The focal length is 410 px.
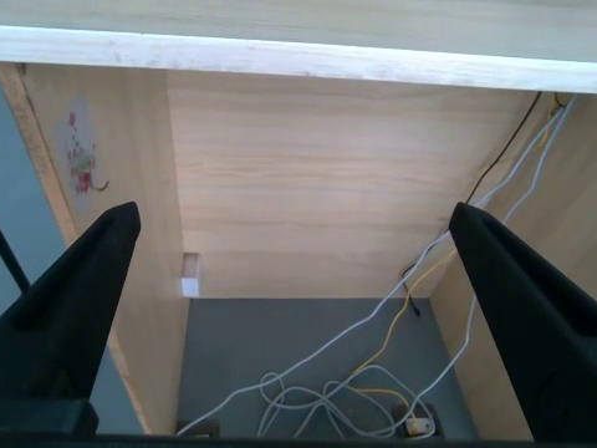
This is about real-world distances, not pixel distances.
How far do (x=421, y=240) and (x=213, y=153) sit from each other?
1.941 feet

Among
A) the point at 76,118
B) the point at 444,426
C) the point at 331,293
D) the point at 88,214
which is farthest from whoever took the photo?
the point at 331,293

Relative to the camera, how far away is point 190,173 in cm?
84.8

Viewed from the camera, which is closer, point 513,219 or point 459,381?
point 513,219

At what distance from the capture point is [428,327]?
1202 millimetres

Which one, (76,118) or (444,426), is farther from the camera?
(444,426)

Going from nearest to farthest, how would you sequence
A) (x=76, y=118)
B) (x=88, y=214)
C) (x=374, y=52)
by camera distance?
(x=374, y=52)
(x=76, y=118)
(x=88, y=214)

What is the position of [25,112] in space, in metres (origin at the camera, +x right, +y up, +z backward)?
(-0.174, 0.071, -0.250)

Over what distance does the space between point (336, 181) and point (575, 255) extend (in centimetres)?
46.9

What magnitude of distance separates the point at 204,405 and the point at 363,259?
551mm

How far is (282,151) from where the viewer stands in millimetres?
842

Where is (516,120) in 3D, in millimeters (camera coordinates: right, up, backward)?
(435, 207, -861)

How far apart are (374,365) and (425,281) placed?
0.926 feet

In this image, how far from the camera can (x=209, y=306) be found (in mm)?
1137

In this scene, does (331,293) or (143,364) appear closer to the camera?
(143,364)

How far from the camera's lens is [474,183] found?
97.1cm

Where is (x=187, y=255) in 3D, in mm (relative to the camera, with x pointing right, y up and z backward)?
(-281, -83, -1009)

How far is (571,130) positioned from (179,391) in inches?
39.73

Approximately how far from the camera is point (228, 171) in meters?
0.857

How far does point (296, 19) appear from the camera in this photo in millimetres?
245

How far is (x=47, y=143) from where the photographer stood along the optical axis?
27.1cm

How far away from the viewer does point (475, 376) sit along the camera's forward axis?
41.49 inches

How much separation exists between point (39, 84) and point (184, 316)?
2.781ft
